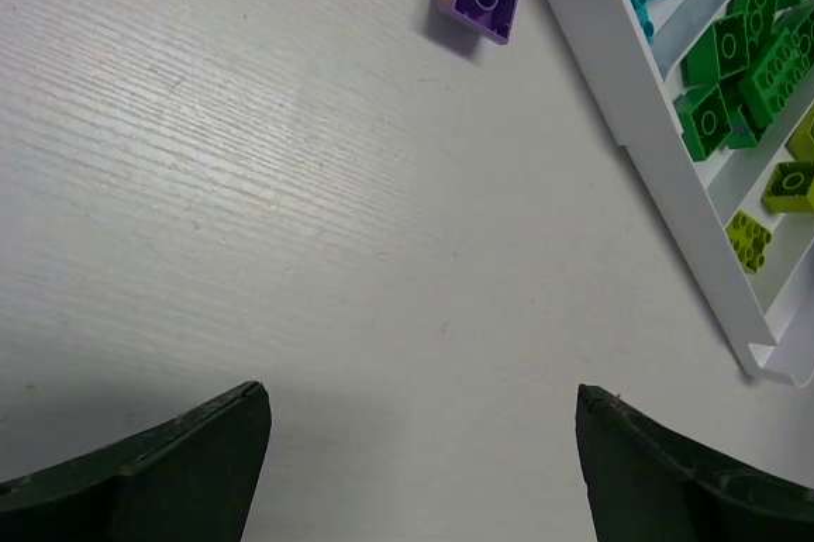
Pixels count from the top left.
Would sliding the small green lego located at (799, 182) a little rightward in the image bring it nearer to the purple brick located at (496, 20)?
a) no b) yes
=> a
On the horizontal interval spanning the centers of the purple brick located at (496, 20) and the small green lego located at (799, 182), which end, right or left, is the small green lego located at (799, 182) at?
a) left b) right
=> b
To touch the small green lego located at (799, 182), would the camera have to travel farther than the purple brick located at (496, 20) is from it?
a) yes b) no
=> a
